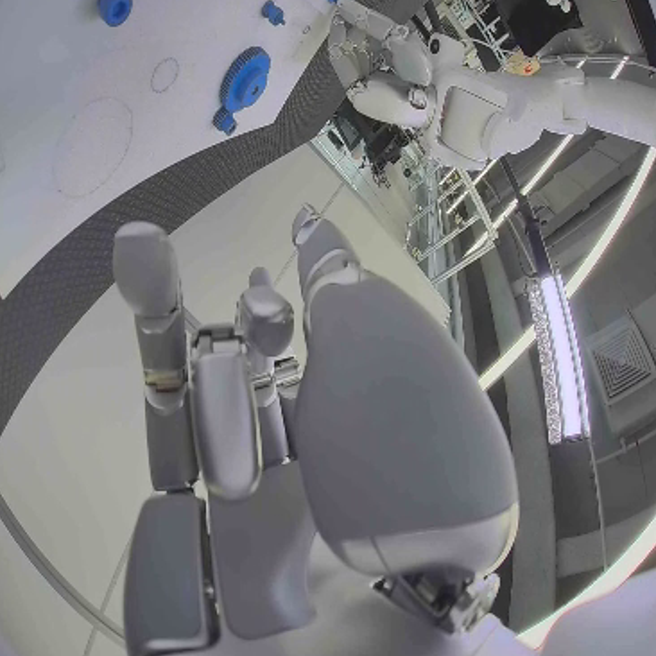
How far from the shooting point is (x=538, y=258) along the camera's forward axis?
1.845ft

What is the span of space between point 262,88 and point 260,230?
0.962 m

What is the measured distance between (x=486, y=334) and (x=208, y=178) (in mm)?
3394

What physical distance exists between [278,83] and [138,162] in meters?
0.216

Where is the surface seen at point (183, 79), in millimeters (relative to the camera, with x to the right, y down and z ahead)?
(-115, -155, 132)

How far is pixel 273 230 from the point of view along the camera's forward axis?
3.790 ft

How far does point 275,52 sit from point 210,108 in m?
0.093

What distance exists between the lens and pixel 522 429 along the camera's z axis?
84.62 inches

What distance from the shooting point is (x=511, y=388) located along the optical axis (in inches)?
97.53

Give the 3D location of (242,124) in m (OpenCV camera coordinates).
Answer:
(-0.120, -0.225, 0.281)

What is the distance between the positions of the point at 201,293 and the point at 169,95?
0.943 m

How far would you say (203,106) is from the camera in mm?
181

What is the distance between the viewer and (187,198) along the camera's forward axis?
1.000 ft

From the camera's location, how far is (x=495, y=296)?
9.339 ft

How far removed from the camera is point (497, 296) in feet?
9.241

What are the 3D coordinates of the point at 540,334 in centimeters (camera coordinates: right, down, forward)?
(59.5, 2.1, 52.9)

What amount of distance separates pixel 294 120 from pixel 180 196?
314 mm

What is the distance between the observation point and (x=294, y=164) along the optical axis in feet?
3.950
